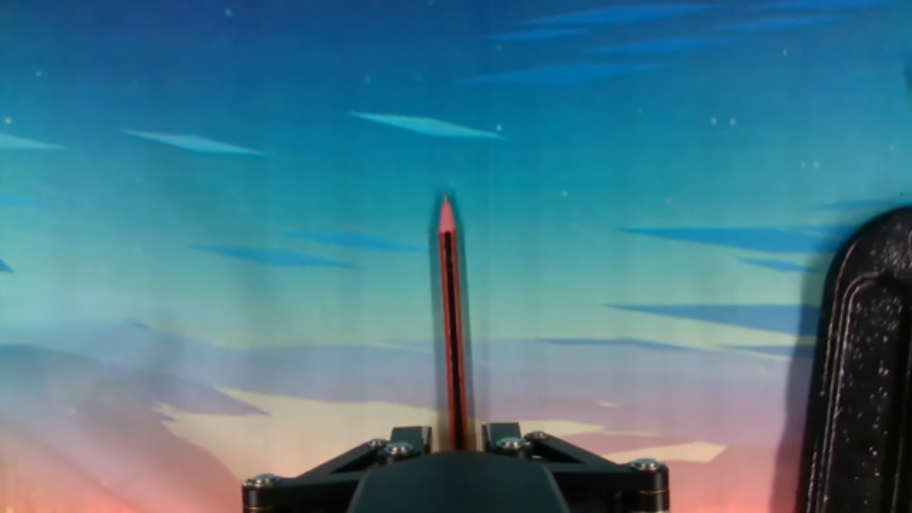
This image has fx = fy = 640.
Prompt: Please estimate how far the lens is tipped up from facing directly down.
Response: 1°

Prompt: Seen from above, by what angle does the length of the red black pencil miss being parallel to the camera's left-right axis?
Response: 87°

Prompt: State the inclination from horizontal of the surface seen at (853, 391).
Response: 3°

